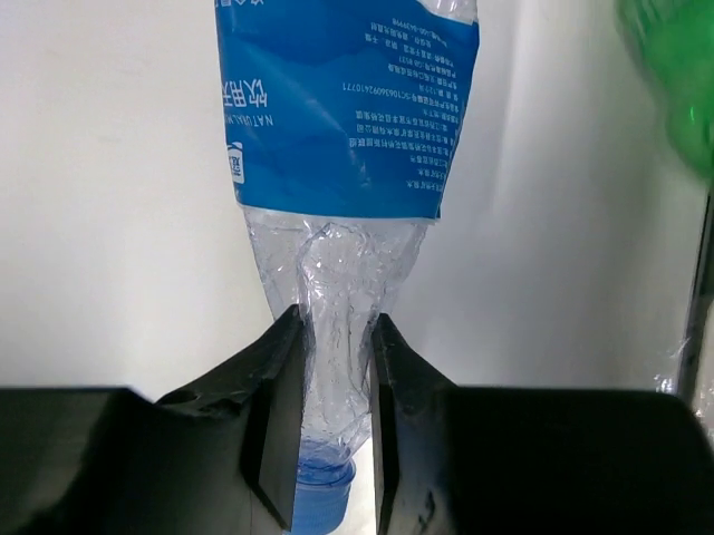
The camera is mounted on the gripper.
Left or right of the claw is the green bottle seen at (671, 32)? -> right
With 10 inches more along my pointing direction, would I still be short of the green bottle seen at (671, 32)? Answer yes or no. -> no
